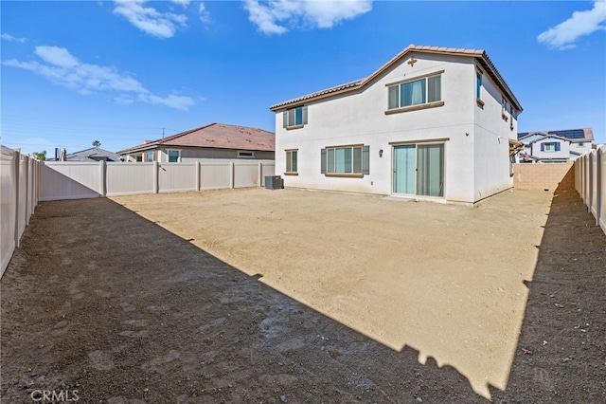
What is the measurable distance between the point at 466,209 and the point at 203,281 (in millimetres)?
9397

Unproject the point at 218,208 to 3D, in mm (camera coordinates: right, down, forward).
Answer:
(-3076, 223, 10641)

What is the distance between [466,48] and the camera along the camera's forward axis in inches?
420

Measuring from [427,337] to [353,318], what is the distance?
2.27ft

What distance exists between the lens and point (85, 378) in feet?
6.57

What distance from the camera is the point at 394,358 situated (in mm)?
2332

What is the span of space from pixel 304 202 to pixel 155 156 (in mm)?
14537

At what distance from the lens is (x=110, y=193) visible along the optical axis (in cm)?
1422

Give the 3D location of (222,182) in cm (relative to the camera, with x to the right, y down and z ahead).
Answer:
(-506, -121, 1831)

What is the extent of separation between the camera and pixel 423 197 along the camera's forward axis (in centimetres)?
1202

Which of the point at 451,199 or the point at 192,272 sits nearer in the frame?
the point at 192,272

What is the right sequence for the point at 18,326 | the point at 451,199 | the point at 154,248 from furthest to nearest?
the point at 451,199 → the point at 154,248 → the point at 18,326

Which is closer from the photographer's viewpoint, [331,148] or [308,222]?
[308,222]

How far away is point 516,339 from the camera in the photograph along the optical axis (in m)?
2.58

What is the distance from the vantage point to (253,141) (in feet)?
84.4

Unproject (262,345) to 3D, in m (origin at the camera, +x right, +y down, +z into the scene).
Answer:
(-0.34, 1.21, 2.47)

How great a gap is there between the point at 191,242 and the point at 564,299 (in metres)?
5.77

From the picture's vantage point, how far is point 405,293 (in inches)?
139

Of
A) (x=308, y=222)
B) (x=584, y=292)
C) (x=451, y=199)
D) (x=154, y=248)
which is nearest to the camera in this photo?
(x=584, y=292)

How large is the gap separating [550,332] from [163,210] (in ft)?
34.1

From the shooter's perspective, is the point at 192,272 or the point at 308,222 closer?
the point at 192,272

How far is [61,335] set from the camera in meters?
2.54

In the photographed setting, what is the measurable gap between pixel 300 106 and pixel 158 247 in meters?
14.0
